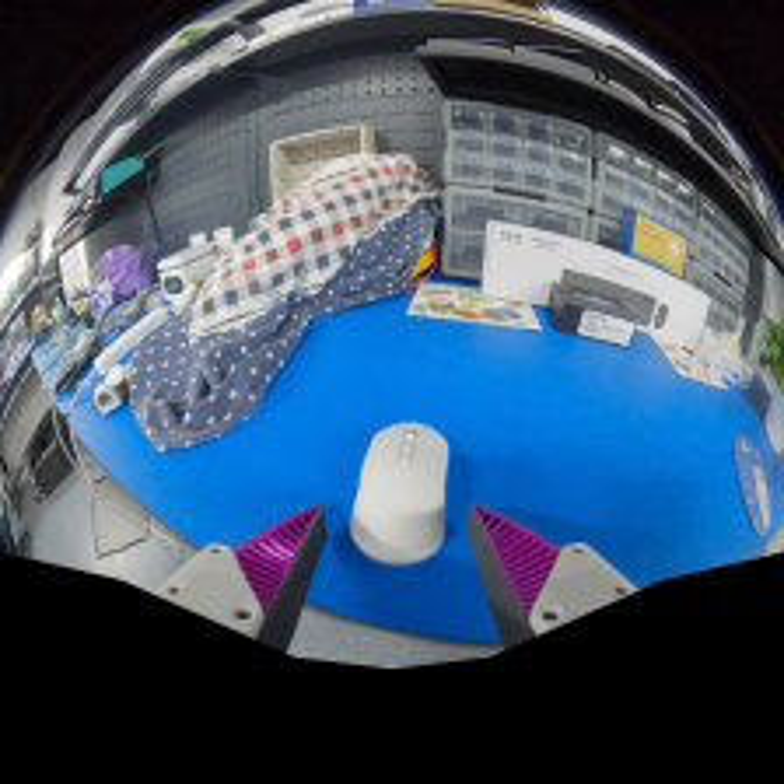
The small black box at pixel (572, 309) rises 2.1 inches from the table.
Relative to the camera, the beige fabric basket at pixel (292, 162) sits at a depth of 23.2 inches.
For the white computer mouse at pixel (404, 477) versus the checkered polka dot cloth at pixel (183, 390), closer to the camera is the white computer mouse.
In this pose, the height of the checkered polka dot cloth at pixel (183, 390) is 5.1 inches.
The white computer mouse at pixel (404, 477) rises 1.2 inches from the table.
